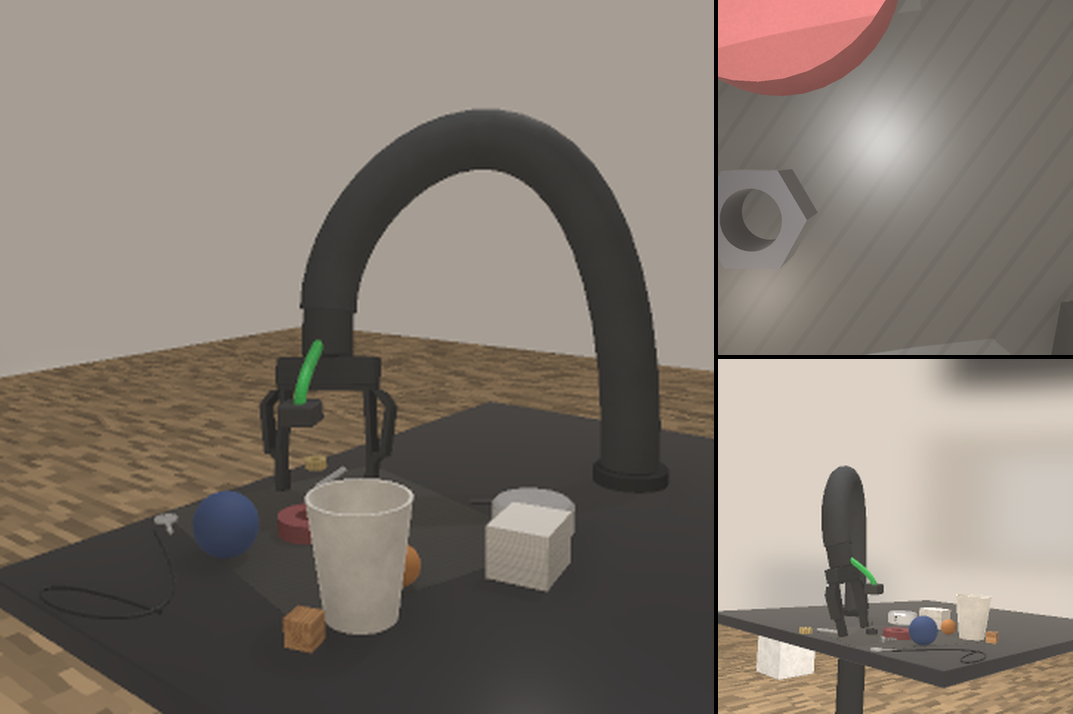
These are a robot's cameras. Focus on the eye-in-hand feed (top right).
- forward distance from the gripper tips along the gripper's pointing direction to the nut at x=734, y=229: 0.8 cm
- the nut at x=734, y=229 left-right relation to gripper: left
